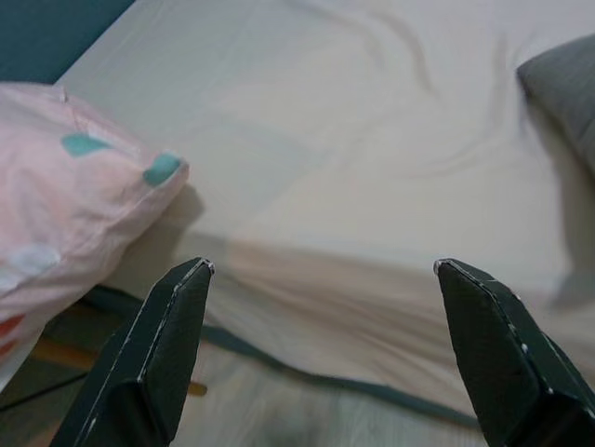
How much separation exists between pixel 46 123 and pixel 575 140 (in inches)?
18.82

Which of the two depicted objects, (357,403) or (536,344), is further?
(357,403)

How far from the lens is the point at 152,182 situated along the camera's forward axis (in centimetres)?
32.5

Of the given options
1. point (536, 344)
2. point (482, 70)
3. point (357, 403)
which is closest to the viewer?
point (536, 344)

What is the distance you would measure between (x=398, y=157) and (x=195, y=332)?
1.096ft

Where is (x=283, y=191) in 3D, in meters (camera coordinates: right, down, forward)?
(-0.018, -0.033, 0.403)

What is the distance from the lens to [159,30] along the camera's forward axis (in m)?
0.79

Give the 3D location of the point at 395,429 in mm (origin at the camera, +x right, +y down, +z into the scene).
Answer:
(155, 337, 623)

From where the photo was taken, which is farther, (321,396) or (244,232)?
(321,396)

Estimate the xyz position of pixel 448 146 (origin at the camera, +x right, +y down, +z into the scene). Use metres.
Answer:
(0.148, -0.076, 0.382)

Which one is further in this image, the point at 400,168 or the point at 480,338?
the point at 400,168

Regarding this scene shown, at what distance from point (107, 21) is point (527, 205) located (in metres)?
0.91

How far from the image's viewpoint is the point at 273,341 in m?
0.48

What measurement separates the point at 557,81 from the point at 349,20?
1.112 ft

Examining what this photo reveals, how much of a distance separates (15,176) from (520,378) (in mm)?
361

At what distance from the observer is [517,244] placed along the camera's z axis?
0.992 ft

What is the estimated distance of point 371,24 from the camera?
0.57m

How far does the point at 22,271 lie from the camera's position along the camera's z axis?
0.30 meters

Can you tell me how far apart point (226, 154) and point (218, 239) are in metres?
0.12

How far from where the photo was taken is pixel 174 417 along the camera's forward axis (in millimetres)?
78

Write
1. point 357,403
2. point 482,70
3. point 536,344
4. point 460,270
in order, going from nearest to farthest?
point 536,344 < point 460,270 < point 482,70 < point 357,403

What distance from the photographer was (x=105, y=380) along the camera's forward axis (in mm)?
65

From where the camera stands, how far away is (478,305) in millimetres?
87
